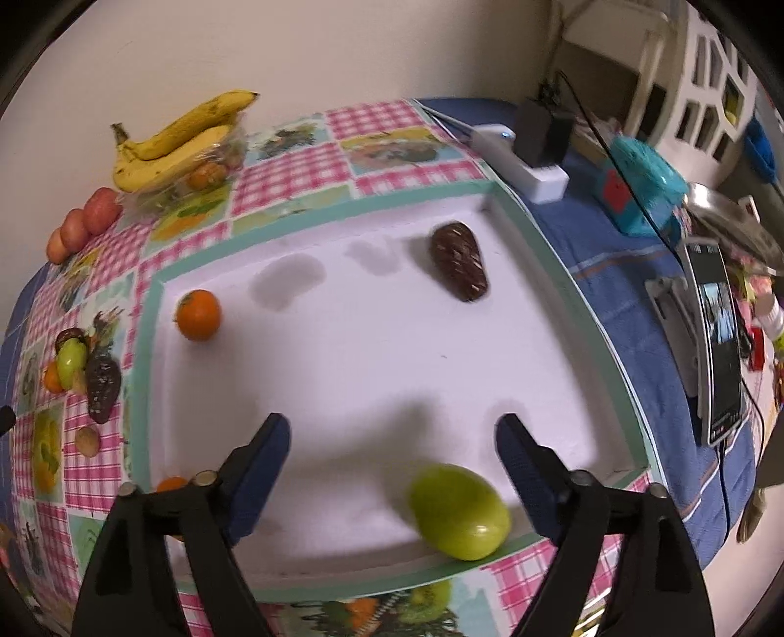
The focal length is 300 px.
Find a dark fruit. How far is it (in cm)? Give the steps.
Location: (459, 260)
Opposite edges: (443, 224), (475, 301)
Apparent size = √((475 - 443)² + (301 - 224)²) = 83 px
Actual size ≈ 5.4 cm
Distance = focal length × actual size / apparent size = 300 × 5.4 / 83 = 19.5 cm
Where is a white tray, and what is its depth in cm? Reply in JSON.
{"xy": [152, 373], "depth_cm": 17.0}
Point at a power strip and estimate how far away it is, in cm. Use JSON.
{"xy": [520, 162], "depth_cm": 23.8}
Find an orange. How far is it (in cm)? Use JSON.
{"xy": [198, 314], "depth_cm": 17.1}
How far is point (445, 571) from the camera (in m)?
0.105
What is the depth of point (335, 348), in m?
0.184
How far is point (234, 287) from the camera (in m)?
0.211
